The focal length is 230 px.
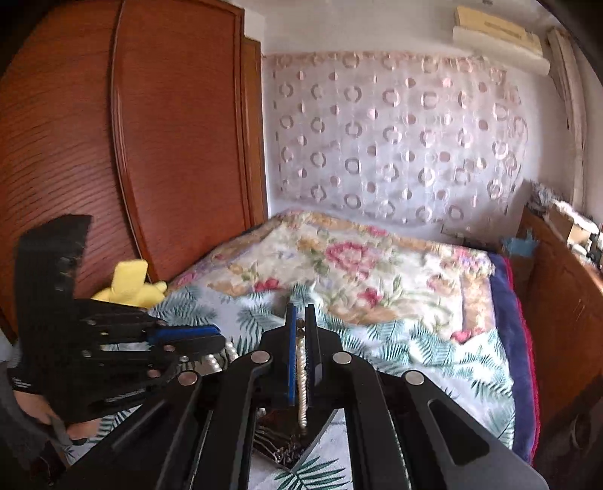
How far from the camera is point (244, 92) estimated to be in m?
1.04

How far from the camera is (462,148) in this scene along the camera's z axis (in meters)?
1.34

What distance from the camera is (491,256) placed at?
39.39 inches

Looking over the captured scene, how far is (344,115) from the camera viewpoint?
5.496ft

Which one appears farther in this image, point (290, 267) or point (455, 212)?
point (455, 212)

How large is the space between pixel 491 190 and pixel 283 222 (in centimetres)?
166.1

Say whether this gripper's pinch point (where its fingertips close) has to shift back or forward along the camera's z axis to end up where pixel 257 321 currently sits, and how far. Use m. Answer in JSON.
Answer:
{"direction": "forward", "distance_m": 0.266}

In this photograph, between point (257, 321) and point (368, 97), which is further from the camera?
point (368, 97)

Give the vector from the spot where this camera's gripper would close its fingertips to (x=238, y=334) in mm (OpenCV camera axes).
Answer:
(-106, 99, 239)

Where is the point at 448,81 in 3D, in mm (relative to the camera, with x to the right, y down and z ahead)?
(1133, -1319, 1123)

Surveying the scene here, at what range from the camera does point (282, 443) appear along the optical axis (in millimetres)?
187

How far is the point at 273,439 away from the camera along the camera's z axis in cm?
19.3

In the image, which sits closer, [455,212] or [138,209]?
[138,209]

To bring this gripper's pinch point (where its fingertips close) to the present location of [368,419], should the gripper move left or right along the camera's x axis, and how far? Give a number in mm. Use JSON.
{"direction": "right", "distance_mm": 18}

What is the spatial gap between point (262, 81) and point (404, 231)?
199.0cm

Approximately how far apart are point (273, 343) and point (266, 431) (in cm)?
20.2

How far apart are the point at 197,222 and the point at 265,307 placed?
58.9cm

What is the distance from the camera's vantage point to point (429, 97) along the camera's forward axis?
1274 millimetres

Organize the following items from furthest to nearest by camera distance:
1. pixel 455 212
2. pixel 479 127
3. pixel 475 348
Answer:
pixel 455 212, pixel 479 127, pixel 475 348

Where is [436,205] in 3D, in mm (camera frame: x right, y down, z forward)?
(1134, -404, 1677)

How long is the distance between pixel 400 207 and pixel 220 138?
1.51 meters

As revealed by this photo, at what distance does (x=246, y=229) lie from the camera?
4.660 feet

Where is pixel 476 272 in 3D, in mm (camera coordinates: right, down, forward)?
(883, 90, 918)

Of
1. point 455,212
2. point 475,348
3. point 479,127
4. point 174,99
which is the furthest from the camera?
point 455,212

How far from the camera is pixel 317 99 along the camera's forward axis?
1.70 meters

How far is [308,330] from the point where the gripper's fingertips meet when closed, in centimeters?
2.7

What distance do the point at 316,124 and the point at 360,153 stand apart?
47.2 centimetres
